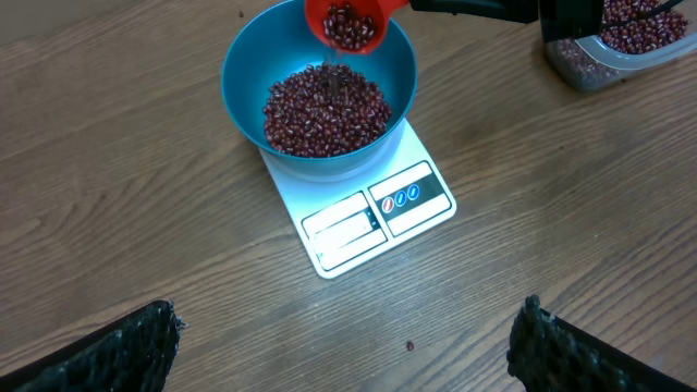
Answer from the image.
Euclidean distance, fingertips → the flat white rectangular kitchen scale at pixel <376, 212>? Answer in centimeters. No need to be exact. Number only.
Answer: 25
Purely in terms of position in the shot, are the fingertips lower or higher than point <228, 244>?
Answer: lower
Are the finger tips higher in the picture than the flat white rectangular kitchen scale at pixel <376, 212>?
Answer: no
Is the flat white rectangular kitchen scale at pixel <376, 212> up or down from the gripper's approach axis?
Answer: down
